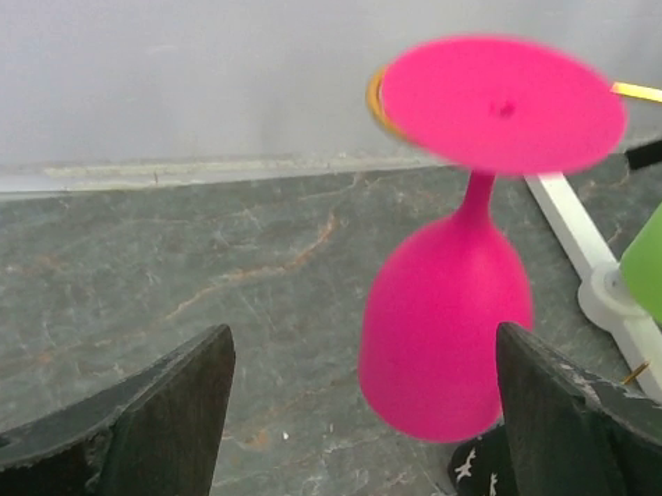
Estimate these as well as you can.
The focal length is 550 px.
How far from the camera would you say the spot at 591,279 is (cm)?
44.4
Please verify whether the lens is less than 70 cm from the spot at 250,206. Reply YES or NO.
YES.
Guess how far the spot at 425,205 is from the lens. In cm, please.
53.2
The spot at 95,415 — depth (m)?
0.088
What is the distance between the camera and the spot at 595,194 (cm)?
54.2
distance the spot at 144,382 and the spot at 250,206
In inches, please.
17.1
